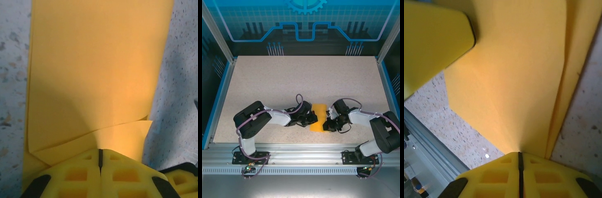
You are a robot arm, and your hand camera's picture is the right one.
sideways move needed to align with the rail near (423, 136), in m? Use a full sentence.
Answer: The sideways correction needed to align the end effector with the rail near (423, 136) is 0.163 meters to the left.
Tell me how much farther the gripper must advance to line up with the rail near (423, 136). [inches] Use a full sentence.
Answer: The approach depth from the fingertips to the rail near (423, 136) is about 5.8 inches.
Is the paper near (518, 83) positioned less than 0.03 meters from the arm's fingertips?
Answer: No.
